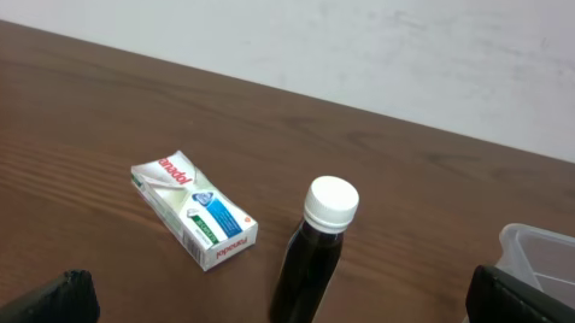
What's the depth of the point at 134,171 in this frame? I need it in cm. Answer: 34.3cm
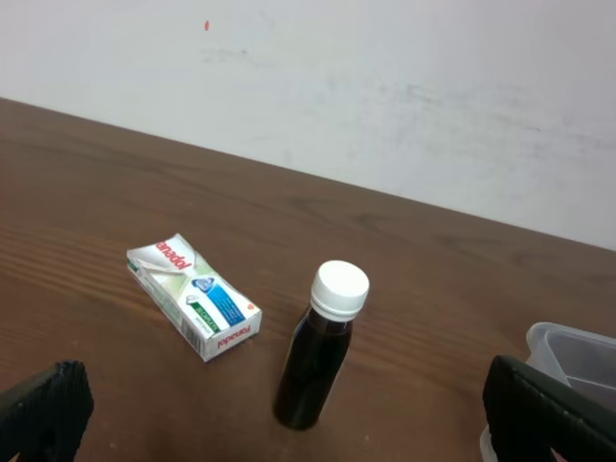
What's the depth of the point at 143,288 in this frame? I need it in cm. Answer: 33.9cm
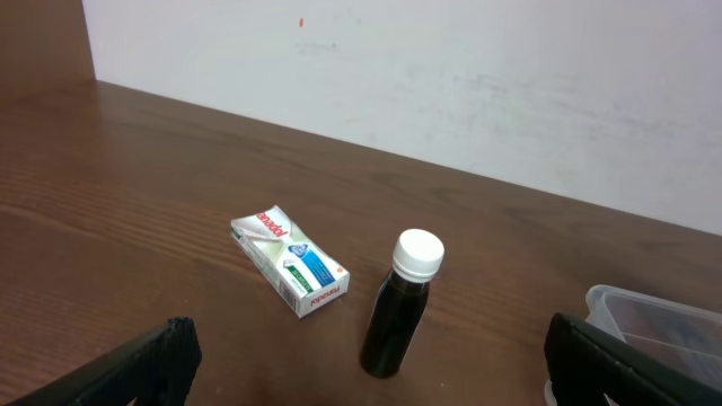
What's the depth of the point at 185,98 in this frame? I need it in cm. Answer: 62.6cm
